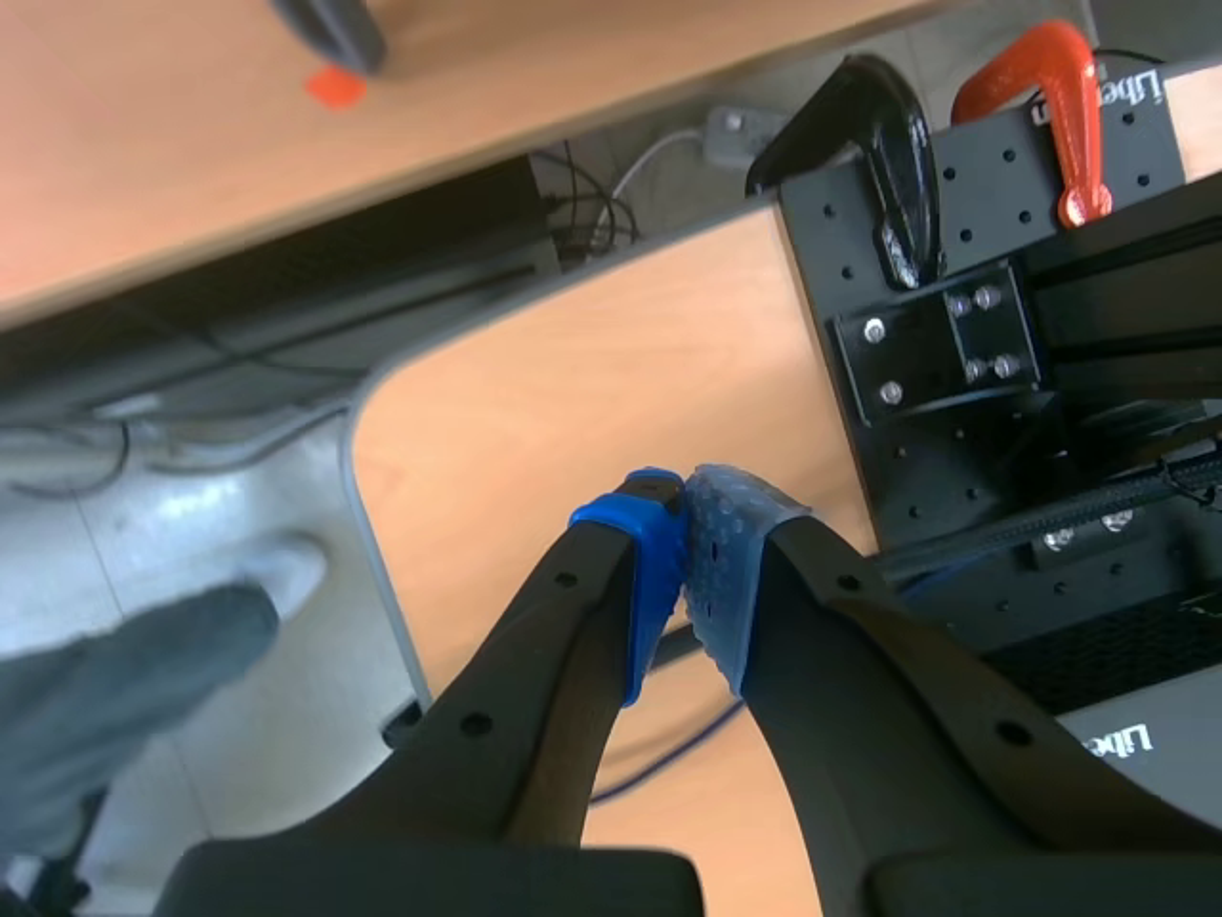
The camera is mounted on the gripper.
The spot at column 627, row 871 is 32.1cm above the table.
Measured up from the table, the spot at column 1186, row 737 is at 6.2cm.
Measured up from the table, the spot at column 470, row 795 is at 30.6cm.
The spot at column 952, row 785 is 30.3cm above the table.
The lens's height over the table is 36.7cm.
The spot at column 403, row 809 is 30.7cm above the table.
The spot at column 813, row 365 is 0.0cm above the table.
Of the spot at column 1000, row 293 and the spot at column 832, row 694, the spot at column 1000, row 293 is lower.
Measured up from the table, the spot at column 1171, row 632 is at 2.9cm.
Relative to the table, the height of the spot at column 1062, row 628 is 0.0cm.
